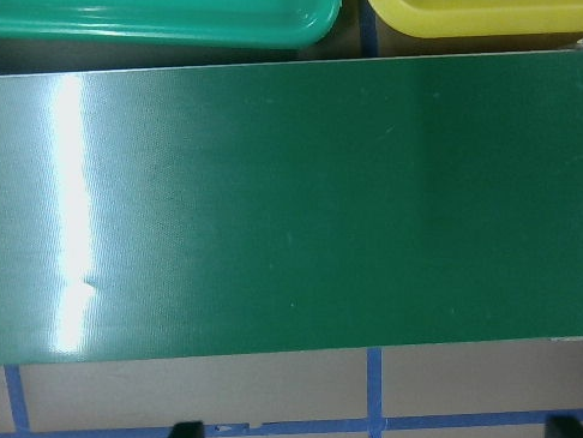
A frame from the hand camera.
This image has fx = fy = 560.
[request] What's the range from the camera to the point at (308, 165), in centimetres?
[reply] 28.1 cm
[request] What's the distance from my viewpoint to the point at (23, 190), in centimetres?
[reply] 29.2 cm
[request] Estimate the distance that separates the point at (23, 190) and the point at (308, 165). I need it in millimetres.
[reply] 145 mm
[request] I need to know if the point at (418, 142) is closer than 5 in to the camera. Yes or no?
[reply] no
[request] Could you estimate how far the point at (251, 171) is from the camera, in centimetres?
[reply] 28.3 cm
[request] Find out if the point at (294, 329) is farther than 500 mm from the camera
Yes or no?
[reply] no
